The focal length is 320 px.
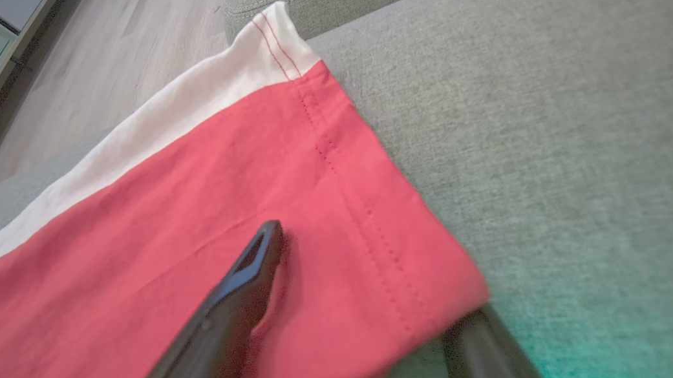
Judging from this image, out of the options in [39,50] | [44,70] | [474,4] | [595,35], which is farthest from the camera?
[39,50]

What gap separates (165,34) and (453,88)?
1388 mm

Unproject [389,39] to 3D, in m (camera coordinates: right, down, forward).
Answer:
(0.022, -0.063, 0.137)

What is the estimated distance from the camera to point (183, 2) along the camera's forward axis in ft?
4.083

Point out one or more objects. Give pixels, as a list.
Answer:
- red shorts (183,217)

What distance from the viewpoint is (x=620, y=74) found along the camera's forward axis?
0.270 feet

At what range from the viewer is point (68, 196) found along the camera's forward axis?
0.161m

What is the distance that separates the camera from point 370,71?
13.1 cm

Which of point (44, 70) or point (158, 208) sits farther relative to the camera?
point (44, 70)

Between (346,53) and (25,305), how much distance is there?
180mm

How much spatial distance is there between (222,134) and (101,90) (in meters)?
1.436

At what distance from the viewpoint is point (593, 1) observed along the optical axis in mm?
100

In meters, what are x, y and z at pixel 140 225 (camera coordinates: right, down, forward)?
(-0.082, 0.015, 0.133)

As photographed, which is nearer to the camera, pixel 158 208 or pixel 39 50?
pixel 158 208

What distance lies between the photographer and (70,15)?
1.945m

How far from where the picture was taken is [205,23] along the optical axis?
3.558 ft

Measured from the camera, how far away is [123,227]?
0.136 metres
